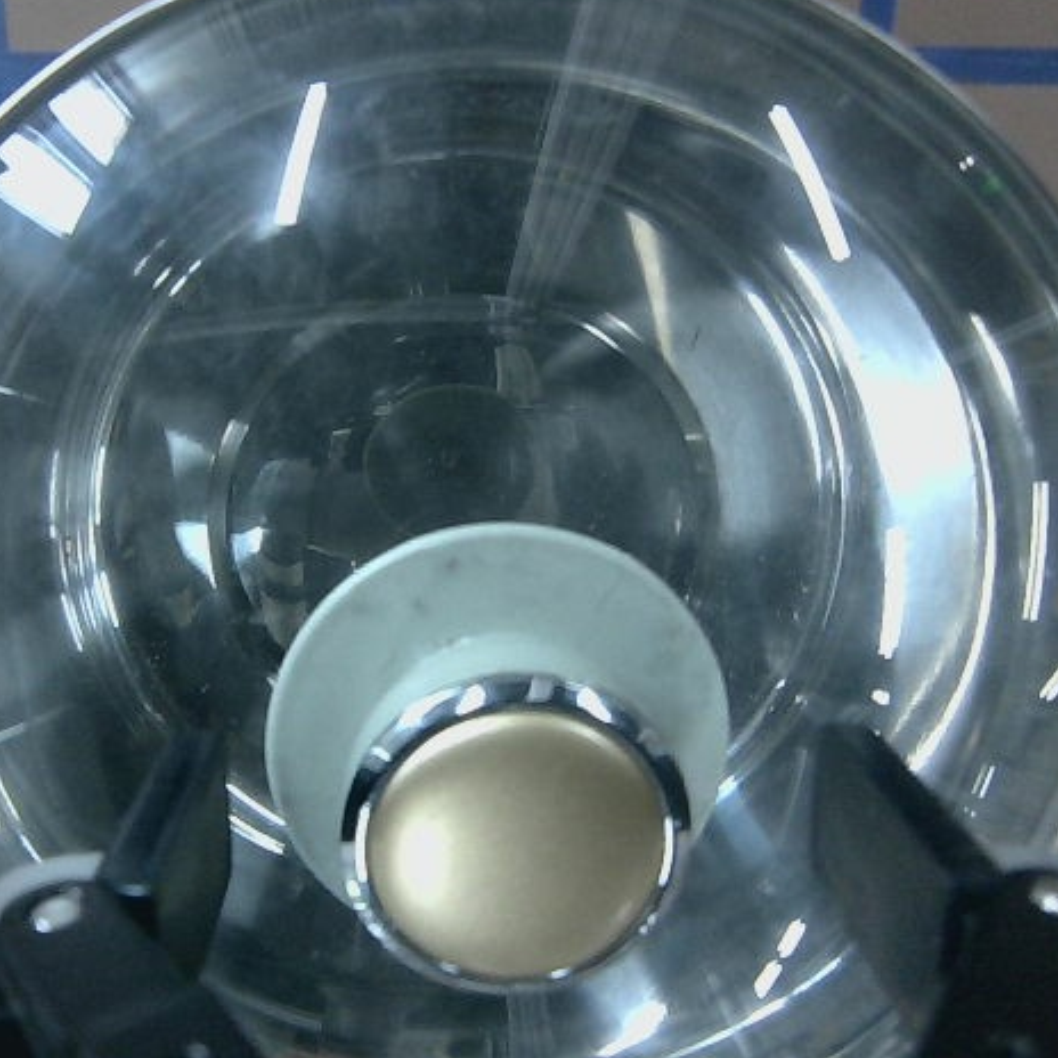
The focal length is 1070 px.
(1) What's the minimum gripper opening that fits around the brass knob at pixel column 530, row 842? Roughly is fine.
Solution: It measures about 4 centimetres.
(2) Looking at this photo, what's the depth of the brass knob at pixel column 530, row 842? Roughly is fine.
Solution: Roughly 14 centimetres from the viewpoint.
